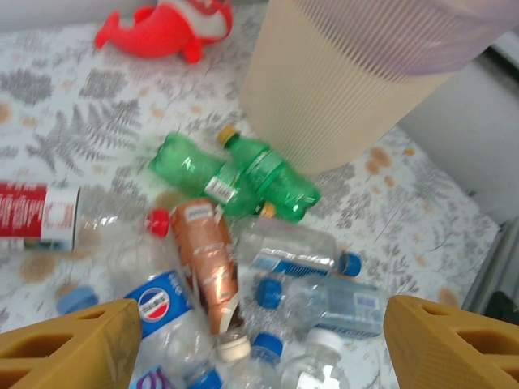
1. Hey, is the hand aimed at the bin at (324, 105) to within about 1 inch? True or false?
false
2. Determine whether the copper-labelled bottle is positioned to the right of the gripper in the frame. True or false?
false
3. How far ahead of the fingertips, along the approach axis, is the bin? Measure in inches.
12.8 inches
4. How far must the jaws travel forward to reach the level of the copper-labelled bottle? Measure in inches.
7.5 inches
